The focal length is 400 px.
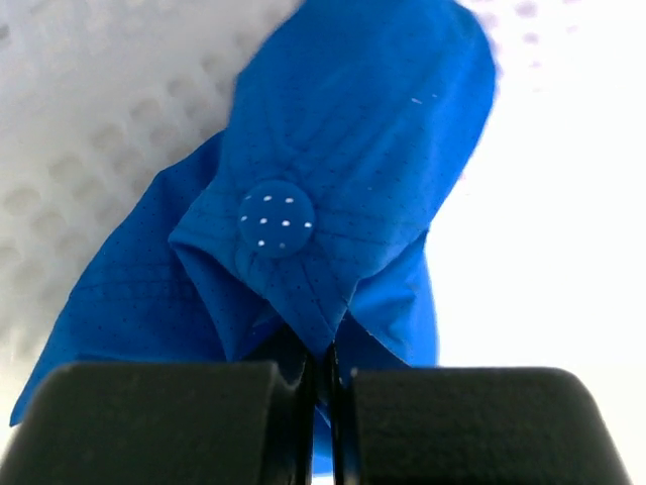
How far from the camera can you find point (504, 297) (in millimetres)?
267

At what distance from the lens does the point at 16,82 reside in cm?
10.9

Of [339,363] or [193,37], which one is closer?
[339,363]

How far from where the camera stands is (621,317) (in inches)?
10.82

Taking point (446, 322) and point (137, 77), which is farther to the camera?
point (446, 322)

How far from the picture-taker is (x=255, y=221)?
98 mm

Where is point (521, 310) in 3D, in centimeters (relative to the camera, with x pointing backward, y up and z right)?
(-27.4, -4.5, 13.6)

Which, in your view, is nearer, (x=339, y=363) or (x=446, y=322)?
(x=339, y=363)

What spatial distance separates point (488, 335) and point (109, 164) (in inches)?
10.23

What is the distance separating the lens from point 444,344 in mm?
279

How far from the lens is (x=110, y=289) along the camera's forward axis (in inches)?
4.36

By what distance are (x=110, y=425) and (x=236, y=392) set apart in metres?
0.01

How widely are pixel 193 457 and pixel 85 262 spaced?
12.7 centimetres

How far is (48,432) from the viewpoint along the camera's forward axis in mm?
31

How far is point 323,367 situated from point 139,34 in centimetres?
11.9

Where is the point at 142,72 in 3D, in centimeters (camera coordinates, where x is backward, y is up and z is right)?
(-12.9, 5.7, -6.1)

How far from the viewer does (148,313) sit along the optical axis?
0.373 feet

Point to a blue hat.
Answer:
(343,182)
